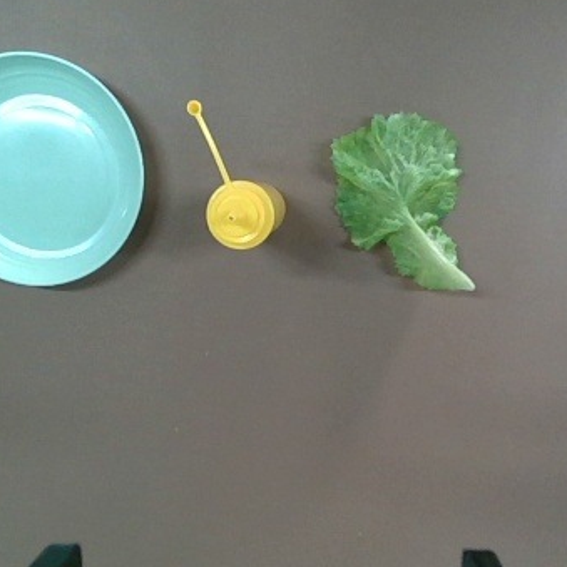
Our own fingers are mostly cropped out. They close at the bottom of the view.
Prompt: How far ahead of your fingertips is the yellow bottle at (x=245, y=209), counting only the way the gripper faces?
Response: 290 mm

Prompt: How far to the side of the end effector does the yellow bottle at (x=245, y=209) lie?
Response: 38 mm to the left

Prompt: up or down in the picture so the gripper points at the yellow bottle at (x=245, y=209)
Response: Up

